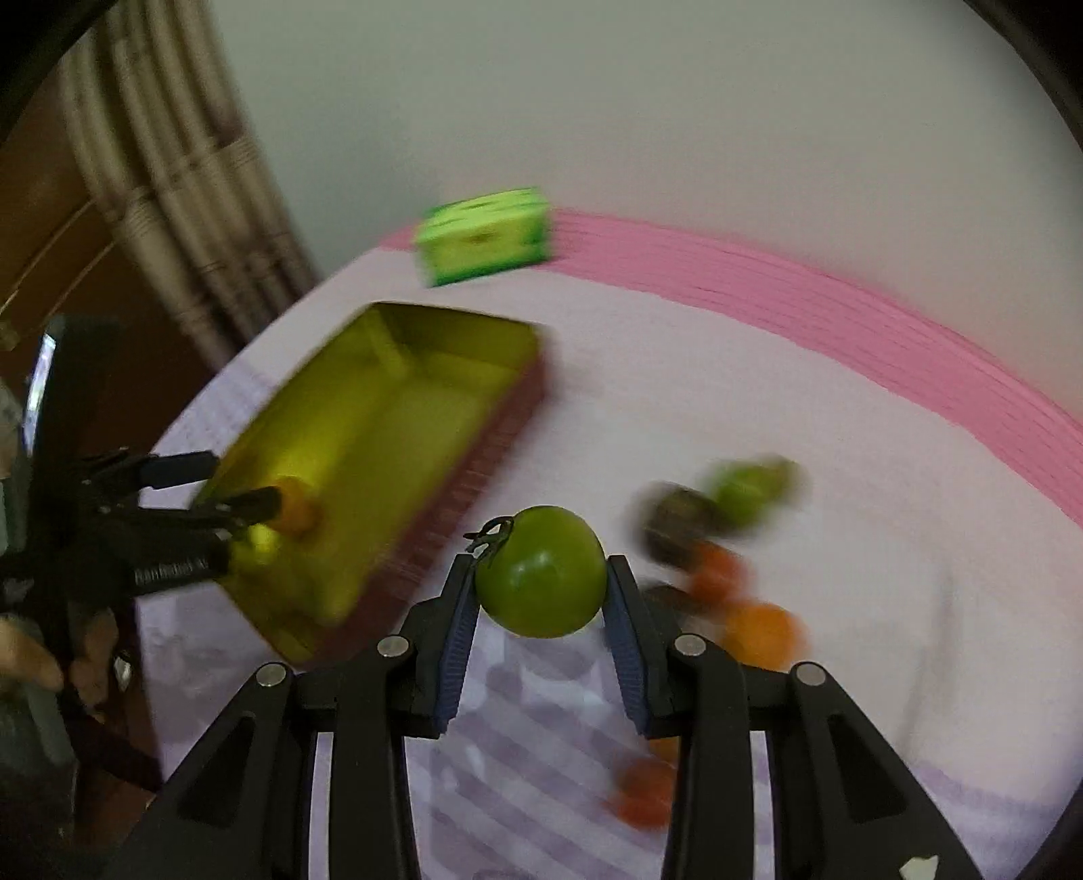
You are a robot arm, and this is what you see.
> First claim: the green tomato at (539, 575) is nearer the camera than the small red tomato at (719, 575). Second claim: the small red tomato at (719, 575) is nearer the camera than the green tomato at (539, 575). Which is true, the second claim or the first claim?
the first claim
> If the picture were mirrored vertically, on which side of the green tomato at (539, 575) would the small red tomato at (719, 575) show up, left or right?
right
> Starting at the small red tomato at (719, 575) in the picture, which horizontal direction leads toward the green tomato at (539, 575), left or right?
left
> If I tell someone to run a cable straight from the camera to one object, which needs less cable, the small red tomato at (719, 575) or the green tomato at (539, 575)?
the green tomato
